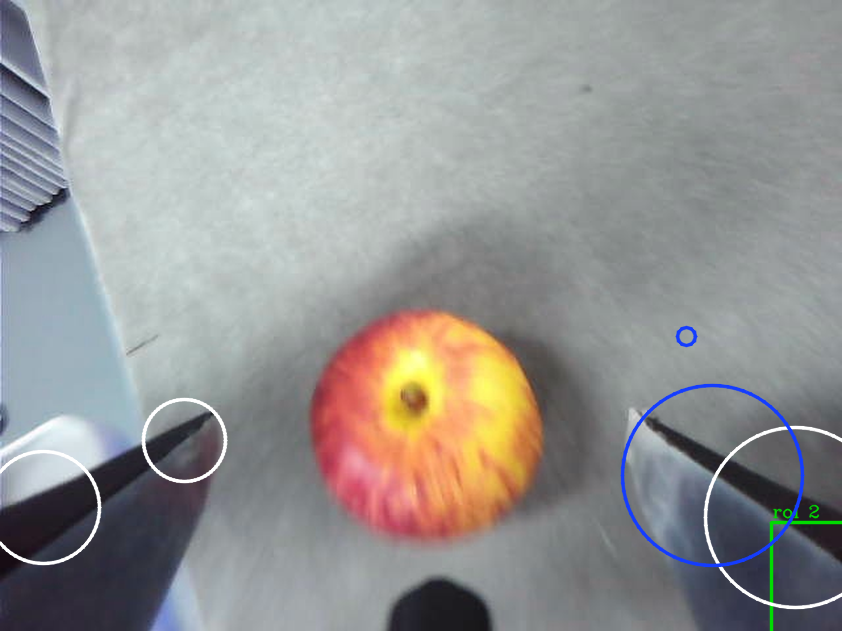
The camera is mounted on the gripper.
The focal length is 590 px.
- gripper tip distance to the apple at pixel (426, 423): 1.6 in
